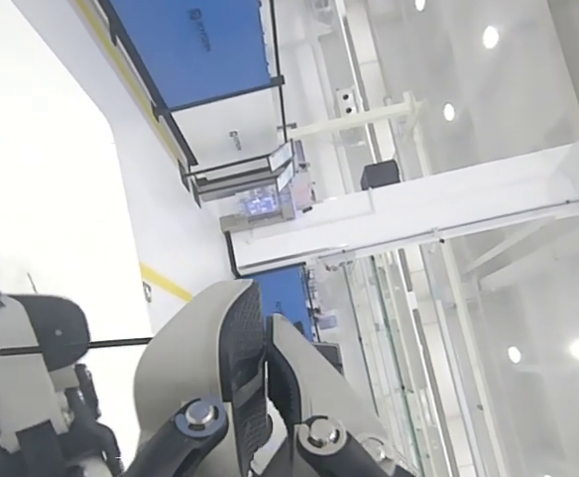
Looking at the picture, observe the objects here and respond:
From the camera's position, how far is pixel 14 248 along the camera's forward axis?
381 mm

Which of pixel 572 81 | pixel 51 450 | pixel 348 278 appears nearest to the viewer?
pixel 51 450

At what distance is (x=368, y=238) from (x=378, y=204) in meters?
0.259

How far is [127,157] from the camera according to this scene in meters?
2.786

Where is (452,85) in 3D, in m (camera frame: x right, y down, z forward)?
(1.425, -1.311, 4.348)

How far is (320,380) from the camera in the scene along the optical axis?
10.3cm

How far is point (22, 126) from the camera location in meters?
0.450

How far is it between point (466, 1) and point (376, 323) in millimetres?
2986

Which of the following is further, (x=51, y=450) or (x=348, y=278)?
(x=348, y=278)

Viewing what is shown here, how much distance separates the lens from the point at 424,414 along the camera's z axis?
4.678 m

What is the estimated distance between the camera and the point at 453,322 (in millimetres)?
4636

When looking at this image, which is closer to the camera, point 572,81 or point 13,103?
point 13,103

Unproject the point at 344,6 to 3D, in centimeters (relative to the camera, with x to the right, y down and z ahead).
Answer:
(53.9, -230.5, 505.3)

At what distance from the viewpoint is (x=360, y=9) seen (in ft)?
16.627

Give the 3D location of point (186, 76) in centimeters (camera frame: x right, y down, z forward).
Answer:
(-71.7, -109.3, 329.4)

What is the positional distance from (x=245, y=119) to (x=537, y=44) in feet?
6.940

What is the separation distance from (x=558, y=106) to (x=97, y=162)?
336.5 cm

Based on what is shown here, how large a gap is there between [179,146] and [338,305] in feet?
7.627

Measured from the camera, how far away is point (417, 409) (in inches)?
184.87

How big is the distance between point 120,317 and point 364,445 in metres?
0.544

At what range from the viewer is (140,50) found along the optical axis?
118.25 inches

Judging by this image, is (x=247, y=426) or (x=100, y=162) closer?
(x=247, y=426)

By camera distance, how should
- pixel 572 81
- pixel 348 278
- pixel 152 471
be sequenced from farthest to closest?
pixel 348 278 → pixel 572 81 → pixel 152 471
